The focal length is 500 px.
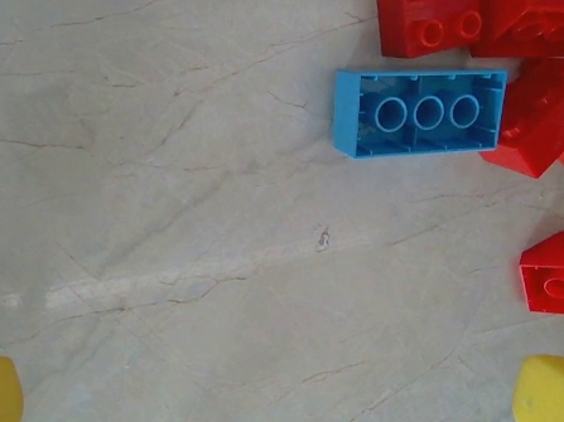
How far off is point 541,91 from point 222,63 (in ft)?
0.42

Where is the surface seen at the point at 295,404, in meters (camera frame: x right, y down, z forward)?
(0.007, 0.095, 0.244)

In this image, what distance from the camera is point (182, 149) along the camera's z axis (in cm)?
18.5

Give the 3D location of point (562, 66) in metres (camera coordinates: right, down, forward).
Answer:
(0.113, -0.058, 0.200)

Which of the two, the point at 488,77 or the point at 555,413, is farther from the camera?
the point at 488,77

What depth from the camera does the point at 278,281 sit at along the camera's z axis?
0.22 metres

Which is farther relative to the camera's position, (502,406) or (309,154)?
(502,406)

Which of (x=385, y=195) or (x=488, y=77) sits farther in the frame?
(x=385, y=195)

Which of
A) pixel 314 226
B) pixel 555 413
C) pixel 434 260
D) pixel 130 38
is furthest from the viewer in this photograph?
pixel 434 260

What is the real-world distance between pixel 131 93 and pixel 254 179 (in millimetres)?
57

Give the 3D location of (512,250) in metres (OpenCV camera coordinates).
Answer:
(0.117, 0.020, 0.255)

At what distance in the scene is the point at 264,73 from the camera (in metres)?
0.18

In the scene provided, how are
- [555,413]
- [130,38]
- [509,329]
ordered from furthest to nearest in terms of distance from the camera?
[509,329]
[130,38]
[555,413]

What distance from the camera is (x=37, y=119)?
16.6 centimetres

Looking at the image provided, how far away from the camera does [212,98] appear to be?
0.18m

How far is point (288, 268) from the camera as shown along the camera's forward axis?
0.22 m

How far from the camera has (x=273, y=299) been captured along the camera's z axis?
220mm

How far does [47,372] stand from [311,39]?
0.17 meters

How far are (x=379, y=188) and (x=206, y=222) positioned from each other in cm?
7.7

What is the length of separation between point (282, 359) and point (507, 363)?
13.7 cm

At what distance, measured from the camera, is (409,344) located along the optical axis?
254 mm

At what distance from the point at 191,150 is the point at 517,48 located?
13.6 centimetres

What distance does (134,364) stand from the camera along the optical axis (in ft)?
0.69
